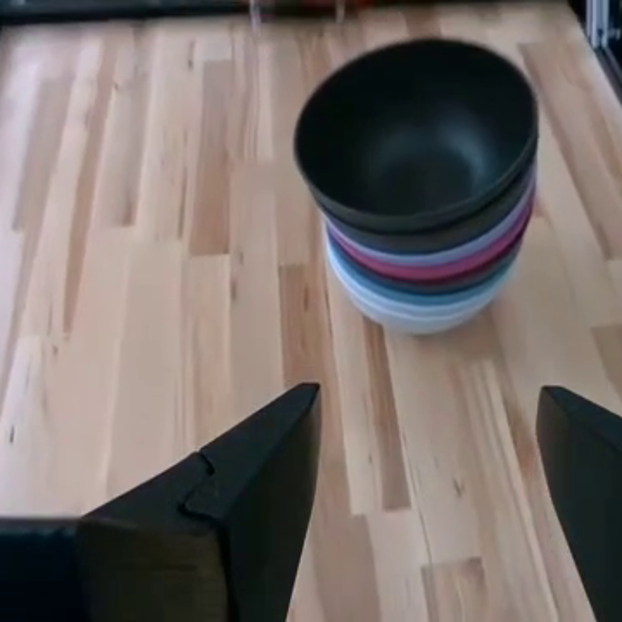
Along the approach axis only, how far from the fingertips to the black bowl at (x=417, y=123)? 318 millimetres or so.
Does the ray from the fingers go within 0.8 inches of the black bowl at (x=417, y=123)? no
